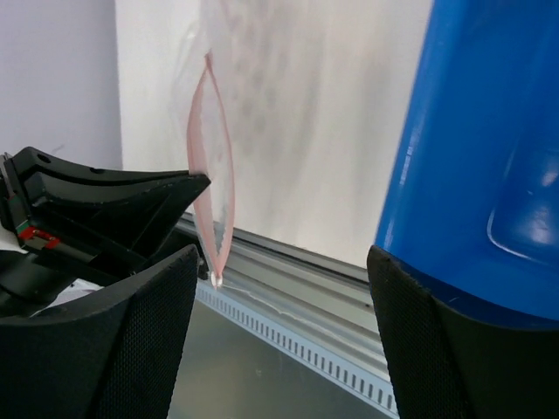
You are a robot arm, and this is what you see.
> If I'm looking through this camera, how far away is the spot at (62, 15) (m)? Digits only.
0.680
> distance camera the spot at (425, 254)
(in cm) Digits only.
23.2
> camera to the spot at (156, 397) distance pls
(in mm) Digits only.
95
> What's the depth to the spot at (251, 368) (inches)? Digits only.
21.5
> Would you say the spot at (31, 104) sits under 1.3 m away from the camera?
Yes
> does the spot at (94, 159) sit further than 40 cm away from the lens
Yes
